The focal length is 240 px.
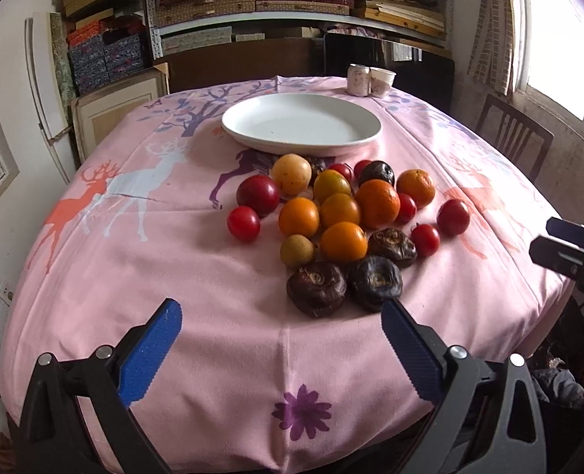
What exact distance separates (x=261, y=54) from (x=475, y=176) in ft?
4.051

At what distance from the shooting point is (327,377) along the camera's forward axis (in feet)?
0.412

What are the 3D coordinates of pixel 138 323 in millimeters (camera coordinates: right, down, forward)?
(-117, 67, 152)

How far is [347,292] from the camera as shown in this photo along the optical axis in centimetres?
16.9

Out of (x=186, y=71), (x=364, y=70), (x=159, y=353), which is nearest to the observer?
(x=159, y=353)

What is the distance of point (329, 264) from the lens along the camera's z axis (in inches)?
6.90

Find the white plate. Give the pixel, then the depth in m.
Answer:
(302,123), 0.392 m

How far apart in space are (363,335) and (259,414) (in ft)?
0.271

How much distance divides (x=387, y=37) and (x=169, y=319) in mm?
1814

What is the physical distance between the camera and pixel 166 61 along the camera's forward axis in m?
0.942

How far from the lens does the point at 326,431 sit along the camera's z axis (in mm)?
104

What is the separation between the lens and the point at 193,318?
0.520ft

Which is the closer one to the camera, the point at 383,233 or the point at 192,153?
the point at 383,233

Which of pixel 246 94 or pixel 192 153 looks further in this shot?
pixel 246 94

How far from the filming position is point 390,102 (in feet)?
1.782

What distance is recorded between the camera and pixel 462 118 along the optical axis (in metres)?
1.276

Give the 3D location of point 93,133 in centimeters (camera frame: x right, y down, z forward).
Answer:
(-113.8, -60.0, 96.1)

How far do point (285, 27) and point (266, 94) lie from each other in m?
0.964
